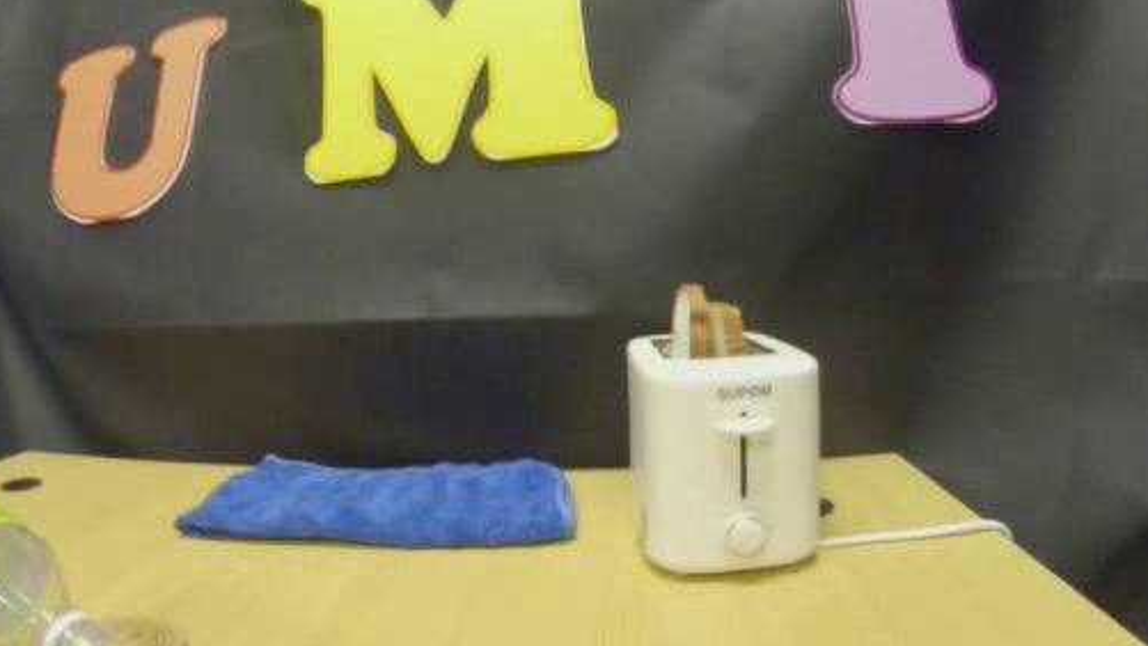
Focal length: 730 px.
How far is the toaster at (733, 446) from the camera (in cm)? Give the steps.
Real span ≈ 12.9 cm
Endpoints: (631, 446), (819, 446)
Span in pixels = 819 − 631 = 188 px
Distance = focal length × real span / span in pixels = 730 × 12.9 / 188 = 50.1 cm
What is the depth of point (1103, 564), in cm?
57.2
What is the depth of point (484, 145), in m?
0.730
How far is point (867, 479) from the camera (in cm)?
64.3
